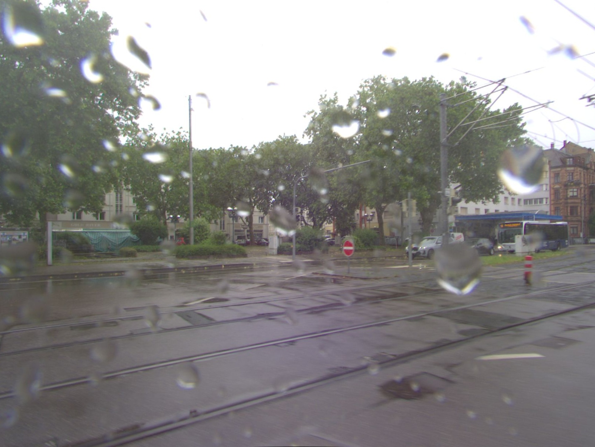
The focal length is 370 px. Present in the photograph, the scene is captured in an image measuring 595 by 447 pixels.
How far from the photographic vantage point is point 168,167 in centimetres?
4849

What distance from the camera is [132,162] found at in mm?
49172

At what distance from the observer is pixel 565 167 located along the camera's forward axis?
7679 centimetres

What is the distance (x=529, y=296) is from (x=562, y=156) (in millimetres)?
89646

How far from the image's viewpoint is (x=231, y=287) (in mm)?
11278

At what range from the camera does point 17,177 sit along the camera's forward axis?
92.2ft

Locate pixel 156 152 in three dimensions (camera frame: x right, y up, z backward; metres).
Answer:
(-22.99, 11.01, -59.42)

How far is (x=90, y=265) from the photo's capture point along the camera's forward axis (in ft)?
66.9

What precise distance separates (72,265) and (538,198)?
87.9 metres

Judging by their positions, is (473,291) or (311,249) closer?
(473,291)

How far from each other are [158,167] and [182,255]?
97.2 feet

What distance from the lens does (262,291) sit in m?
10.1

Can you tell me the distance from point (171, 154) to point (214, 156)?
958 centimetres

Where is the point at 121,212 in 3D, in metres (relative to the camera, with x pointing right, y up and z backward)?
(-34.58, 2.13, -71.78)

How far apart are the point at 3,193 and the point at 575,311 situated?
40.3 metres

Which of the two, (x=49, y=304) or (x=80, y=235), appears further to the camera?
(x=80, y=235)

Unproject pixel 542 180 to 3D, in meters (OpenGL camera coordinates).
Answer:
(52.58, 8.91, -78.89)

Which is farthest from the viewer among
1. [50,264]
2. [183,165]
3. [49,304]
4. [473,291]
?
[183,165]

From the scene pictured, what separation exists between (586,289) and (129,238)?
4244cm

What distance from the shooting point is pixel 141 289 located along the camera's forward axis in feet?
36.0

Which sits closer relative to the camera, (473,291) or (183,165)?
(473,291)

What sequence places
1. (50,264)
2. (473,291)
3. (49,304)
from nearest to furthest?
(49,304) → (473,291) → (50,264)

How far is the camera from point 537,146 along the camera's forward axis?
37.6 m
